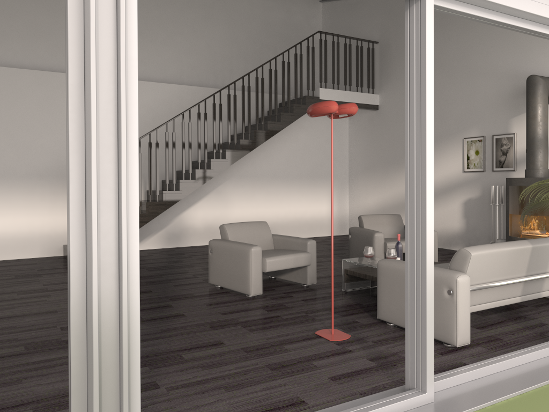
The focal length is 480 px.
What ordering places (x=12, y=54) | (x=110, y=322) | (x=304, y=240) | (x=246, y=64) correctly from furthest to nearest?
(x=246, y=64), (x=12, y=54), (x=304, y=240), (x=110, y=322)

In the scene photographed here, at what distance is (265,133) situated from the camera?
8.55 metres

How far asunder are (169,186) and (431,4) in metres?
6.37

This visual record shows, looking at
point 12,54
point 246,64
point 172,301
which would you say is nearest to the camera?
point 172,301

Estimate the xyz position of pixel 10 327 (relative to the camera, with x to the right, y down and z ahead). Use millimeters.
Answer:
(-2182, 1158, 3934)

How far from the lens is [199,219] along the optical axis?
8.99 m

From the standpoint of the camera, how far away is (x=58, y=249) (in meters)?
7.78

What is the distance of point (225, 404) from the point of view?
2553mm

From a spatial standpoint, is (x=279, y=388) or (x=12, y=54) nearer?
(x=279, y=388)

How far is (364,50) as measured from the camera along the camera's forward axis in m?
10.2

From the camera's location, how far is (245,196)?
9464 millimetres

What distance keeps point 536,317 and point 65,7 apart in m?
4.29

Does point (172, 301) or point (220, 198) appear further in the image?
point (220, 198)

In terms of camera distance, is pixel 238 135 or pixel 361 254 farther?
pixel 238 135

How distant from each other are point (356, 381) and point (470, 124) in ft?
20.4

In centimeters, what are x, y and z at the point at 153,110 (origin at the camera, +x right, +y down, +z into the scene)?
(-218, -138, 853)

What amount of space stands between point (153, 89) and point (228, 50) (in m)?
2.48

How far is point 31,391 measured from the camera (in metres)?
2.72

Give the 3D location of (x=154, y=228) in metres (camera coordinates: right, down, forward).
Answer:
(-2.16, 0.73, 8.57)

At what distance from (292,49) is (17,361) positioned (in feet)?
30.7

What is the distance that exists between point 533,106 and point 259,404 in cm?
564

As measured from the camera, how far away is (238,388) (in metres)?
2.75

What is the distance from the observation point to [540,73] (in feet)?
22.7
